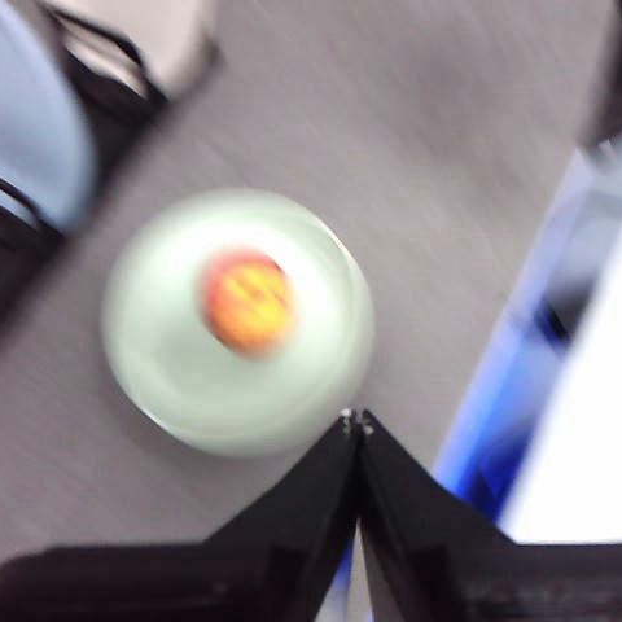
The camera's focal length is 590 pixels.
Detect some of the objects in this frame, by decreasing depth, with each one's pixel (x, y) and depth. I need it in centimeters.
- light green plate: [158, 349], 47.5 cm
- red and yellow apple: [246, 298], 43.0 cm

